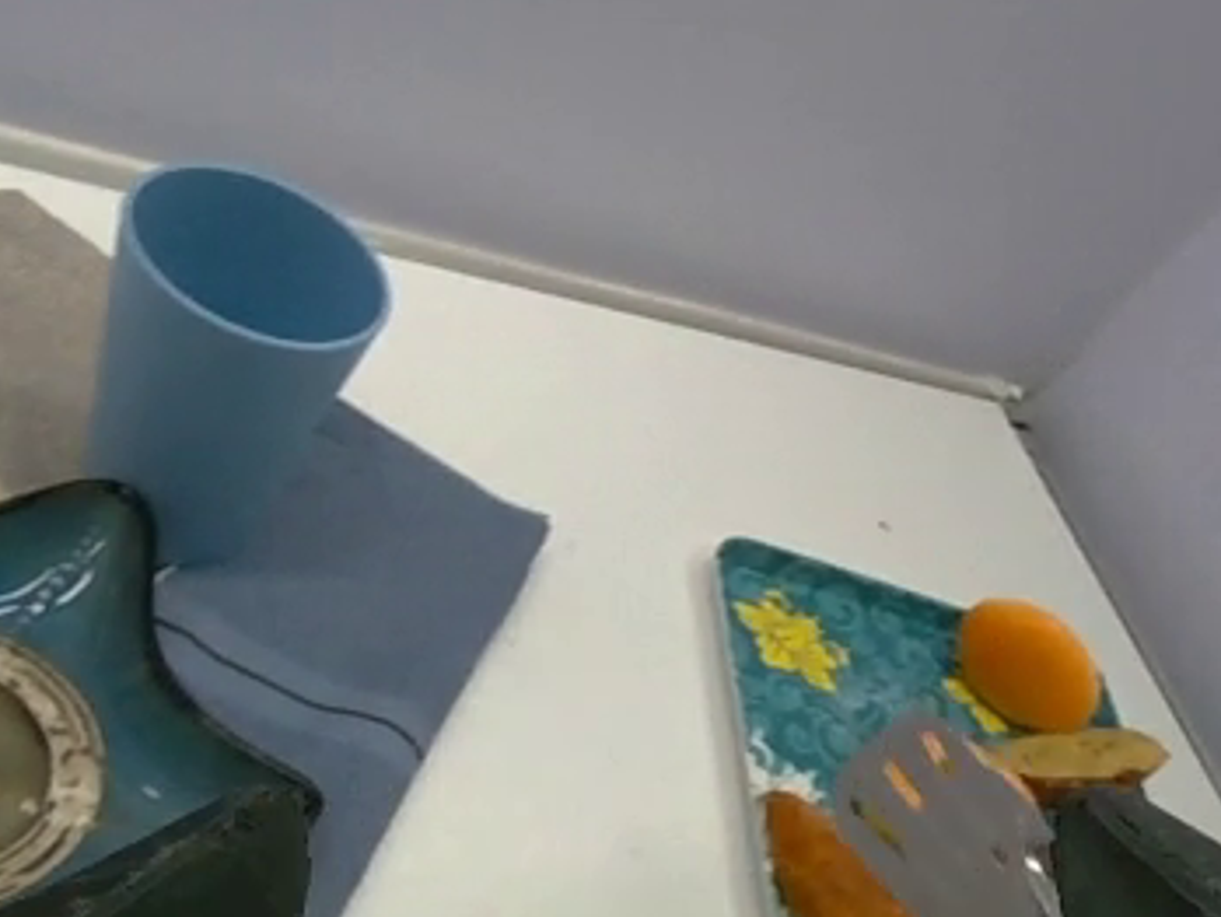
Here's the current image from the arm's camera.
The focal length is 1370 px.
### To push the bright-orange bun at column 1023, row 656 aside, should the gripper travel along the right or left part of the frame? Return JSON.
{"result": "right"}

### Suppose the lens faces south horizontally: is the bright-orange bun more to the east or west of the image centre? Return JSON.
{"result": "west"}

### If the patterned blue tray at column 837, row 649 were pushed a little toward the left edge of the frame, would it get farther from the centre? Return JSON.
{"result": "no"}

